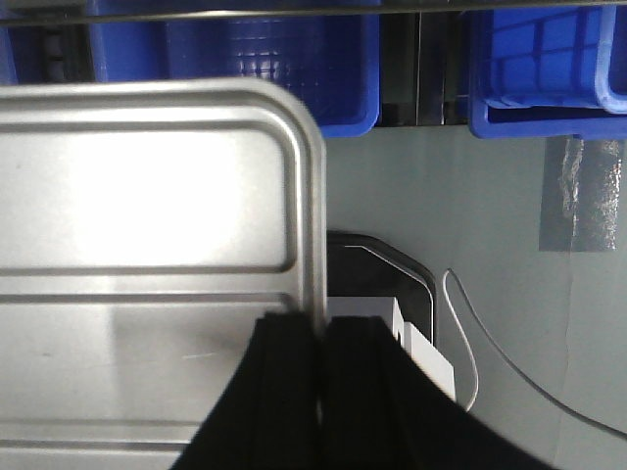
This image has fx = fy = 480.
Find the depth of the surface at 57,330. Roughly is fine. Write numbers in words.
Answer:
one hundred forty-six millimetres
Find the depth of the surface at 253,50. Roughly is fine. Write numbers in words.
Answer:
seven hundred seventy-four millimetres
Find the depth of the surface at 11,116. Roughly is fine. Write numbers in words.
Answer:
one hundred thirty-two millimetres
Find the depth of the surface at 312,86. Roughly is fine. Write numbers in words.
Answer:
nine hundred twenty-one millimetres
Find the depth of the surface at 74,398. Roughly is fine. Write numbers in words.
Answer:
one hundred fifty-two millimetres
